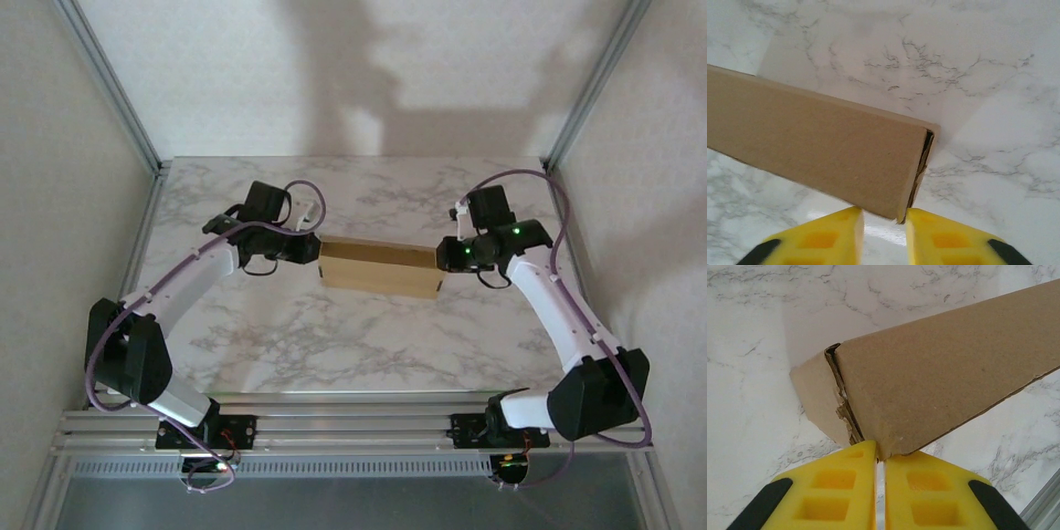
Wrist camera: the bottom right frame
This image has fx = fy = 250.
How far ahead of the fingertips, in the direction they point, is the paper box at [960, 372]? 20 millimeters
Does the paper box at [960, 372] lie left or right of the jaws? Right
